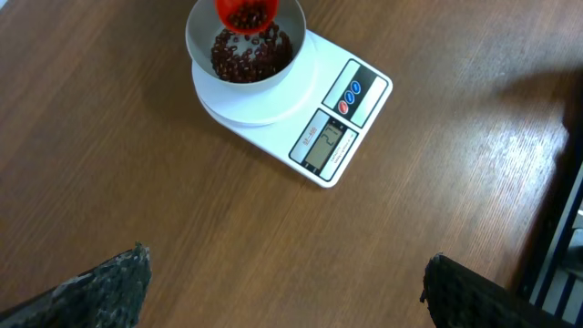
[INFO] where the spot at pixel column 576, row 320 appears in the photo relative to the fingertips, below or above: Below
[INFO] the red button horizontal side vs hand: Right
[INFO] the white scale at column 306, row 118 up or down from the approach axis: Down
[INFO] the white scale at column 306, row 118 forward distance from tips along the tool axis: 10.1 in
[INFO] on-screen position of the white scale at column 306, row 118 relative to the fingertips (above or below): Above
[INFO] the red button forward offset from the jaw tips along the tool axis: 10.5 in
